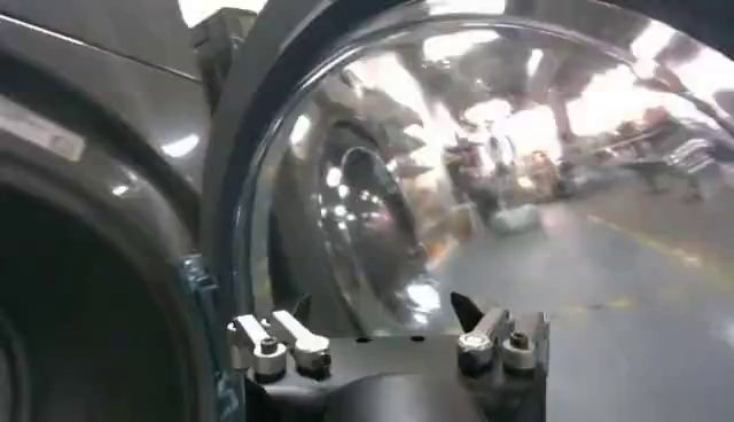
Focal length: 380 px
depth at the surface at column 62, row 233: 30.5 cm.
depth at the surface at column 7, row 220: 28.1 cm.
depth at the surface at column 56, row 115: 30.7 cm.
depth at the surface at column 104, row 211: 32.2 cm.
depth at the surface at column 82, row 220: 31.3 cm.
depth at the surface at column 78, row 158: 31.4 cm.
